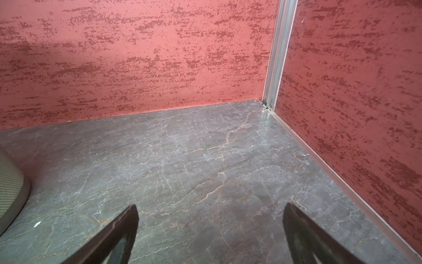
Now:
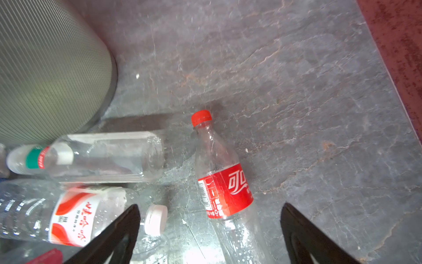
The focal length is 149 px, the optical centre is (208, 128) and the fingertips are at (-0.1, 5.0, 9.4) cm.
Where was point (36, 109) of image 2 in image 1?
out of view
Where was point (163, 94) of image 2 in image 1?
[53, 254]
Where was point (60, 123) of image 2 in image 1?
out of view
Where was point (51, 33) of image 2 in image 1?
out of view
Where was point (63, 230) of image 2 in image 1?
out of view
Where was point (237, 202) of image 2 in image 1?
out of view
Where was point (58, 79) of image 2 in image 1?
out of view
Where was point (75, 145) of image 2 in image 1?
out of view
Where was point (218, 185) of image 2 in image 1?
out of view
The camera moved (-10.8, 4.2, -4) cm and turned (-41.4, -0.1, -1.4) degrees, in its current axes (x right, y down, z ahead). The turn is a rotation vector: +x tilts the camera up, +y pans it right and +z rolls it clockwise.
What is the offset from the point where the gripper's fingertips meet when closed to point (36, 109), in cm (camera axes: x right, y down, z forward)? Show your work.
In image 1: out of view, so can't triangulate
Depth by eye ≈ 18.0 cm
Right of the camera ≈ -20.9 cm
Down from the camera ≈ -2.1 cm
Offset = (right, down, depth) - fingertips = (-20.9, -2.1, 18.0) - (-0.1, 5.0, 9.4) = (-20.8, -7.1, 8.6) cm
Is that point where the fingertips would close? no
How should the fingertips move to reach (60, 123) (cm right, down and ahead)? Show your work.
In image 1: out of view, so can't triangulate
Depth by eye ≈ 21.5 cm
Right of the camera = (x - centre x) × depth / focal length = (60 - 208) × 21.5 / 149 = -21.4 cm
Down from the camera = (y - centre y) × depth / focal length = (123 - 128) × 21.5 / 149 = -0.7 cm
Offset = (right, down, depth) - fingertips = (-21.4, -0.7, 21.5) - (-0.1, 5.0, 9.4) = (-21.3, -5.7, 12.1) cm
Is that point where the fingertips would close? no
